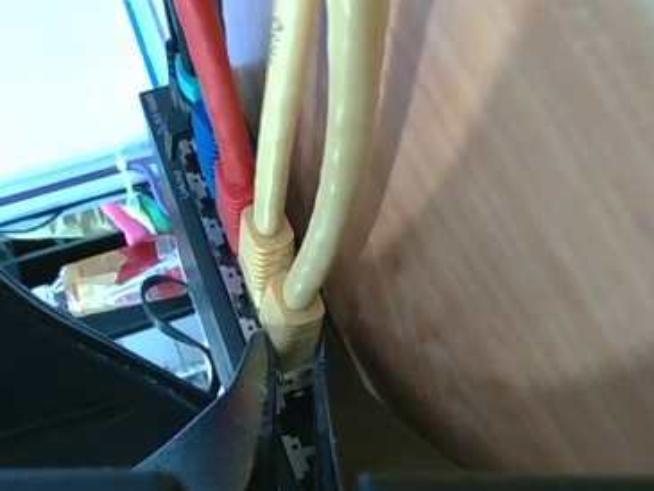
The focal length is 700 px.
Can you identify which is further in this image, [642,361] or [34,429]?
[34,429]

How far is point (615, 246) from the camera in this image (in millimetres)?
53

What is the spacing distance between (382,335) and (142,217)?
2.327ft

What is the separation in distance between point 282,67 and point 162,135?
0.294ft

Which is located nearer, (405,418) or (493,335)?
(493,335)

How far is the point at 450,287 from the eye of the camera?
8.7cm

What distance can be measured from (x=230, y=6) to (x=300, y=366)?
8.5 cm

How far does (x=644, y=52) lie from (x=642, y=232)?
0.042ft

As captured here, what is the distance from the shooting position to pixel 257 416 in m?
0.10

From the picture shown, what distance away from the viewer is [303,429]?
145 millimetres

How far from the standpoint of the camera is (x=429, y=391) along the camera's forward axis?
109mm

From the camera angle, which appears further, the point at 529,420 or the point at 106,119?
the point at 106,119

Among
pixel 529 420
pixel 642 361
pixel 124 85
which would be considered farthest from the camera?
pixel 124 85

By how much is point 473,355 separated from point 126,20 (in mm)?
456

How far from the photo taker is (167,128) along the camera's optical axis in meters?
0.18

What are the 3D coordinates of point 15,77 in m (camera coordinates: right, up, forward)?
(-0.224, 0.121, 0.491)

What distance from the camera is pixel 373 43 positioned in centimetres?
7.6

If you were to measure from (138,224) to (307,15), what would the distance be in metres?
0.75

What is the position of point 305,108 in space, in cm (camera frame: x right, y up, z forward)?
(-0.4, 2.5, 12.8)

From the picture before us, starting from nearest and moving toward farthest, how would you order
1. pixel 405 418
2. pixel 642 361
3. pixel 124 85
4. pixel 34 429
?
pixel 642 361, pixel 405 418, pixel 34 429, pixel 124 85

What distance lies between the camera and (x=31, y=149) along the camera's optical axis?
57.1 cm

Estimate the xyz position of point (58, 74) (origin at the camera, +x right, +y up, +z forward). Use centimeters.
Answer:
(-19.7, 12.6, 50.3)

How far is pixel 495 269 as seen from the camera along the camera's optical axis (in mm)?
74
